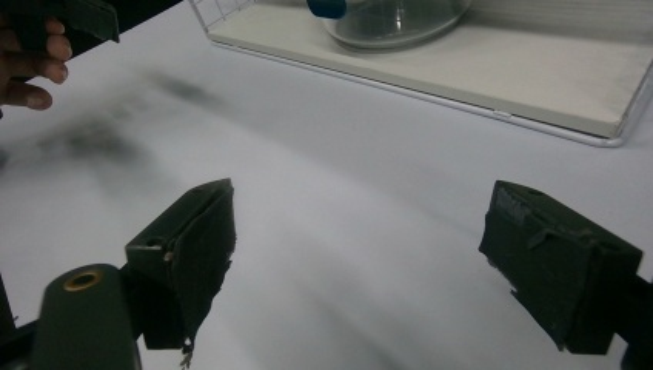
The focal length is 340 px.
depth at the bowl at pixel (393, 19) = 25.7 cm
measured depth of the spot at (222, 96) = 30.9 cm
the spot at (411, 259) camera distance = 16.1 cm
